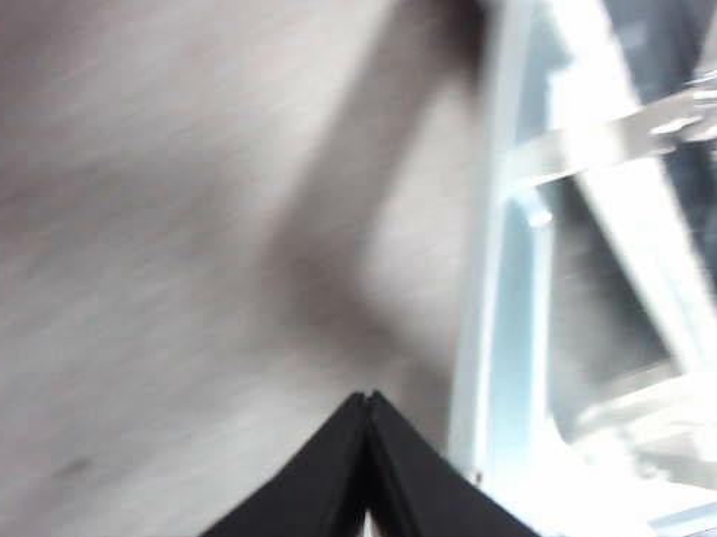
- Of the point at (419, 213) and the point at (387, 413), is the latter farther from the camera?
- No.
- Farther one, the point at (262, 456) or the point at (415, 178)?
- The point at (415, 178).
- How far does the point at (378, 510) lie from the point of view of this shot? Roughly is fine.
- Approx. 11 cm.
